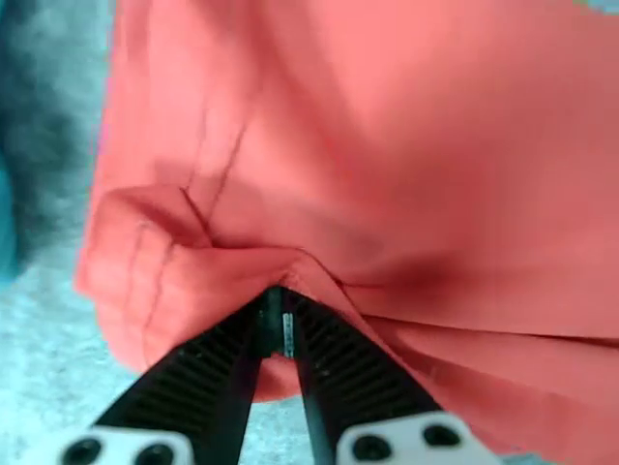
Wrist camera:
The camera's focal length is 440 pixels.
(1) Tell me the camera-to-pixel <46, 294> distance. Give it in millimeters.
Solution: 127 millimeters
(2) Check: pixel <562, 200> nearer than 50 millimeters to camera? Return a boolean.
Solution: false
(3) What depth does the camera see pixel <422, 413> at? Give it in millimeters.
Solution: 83 millimeters
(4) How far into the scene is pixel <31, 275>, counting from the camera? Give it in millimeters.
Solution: 124 millimeters
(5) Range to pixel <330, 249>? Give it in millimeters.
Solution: 115 millimeters
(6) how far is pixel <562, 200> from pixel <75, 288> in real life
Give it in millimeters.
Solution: 130 millimeters
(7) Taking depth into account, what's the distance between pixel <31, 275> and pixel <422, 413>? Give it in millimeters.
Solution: 108 millimeters
